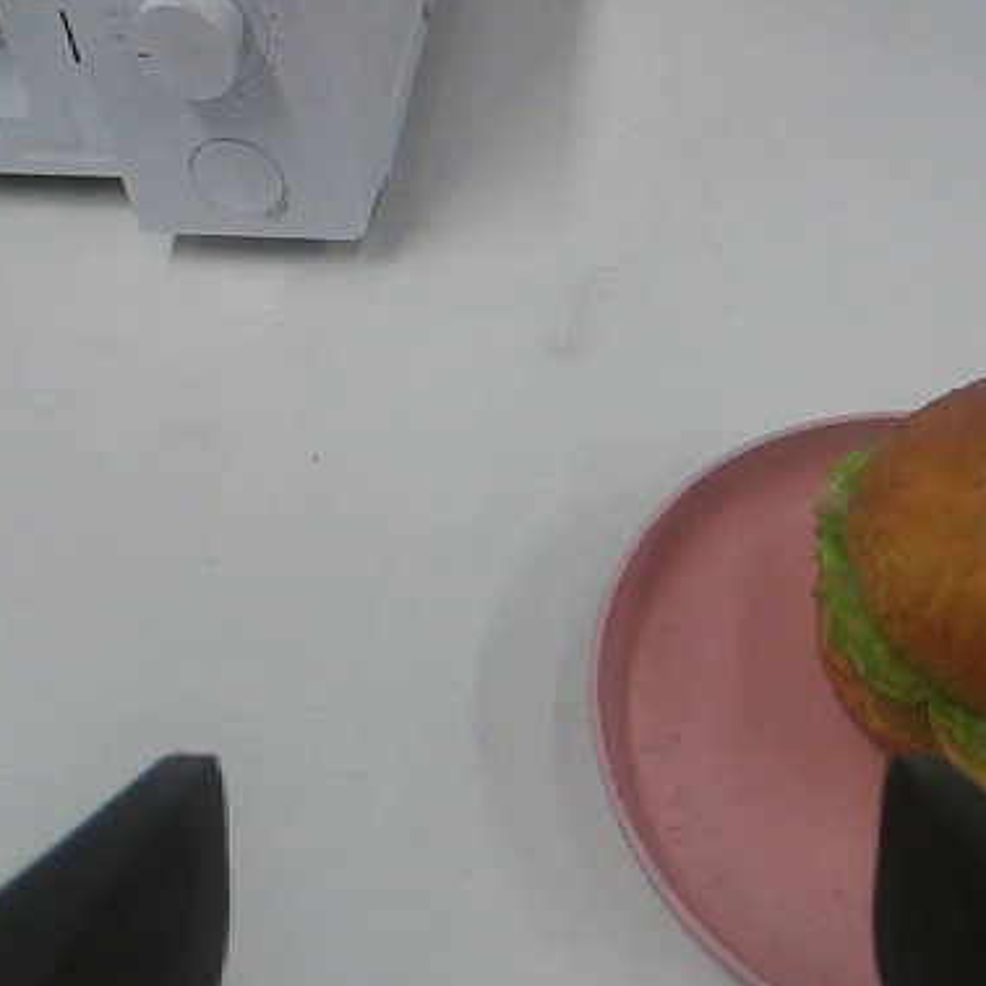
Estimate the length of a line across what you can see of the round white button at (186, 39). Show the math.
True size ≈ 3.7 cm
Endpoints: (131, 39), (243, 39)
Size in pixels = 243 - 131 = 112 px
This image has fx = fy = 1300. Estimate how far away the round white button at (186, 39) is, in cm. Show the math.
Depth = focal length * true size / size in pixels = 1300 * 3.7 / 112 = 42.9 cm
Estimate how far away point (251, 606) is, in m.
0.423
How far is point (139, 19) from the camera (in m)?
0.433
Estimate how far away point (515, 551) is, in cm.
43.4
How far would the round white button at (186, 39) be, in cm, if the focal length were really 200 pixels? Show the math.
Depth = focal length * true size / size in pixels = 200 * 3.7 / 112 = 6.6 cm
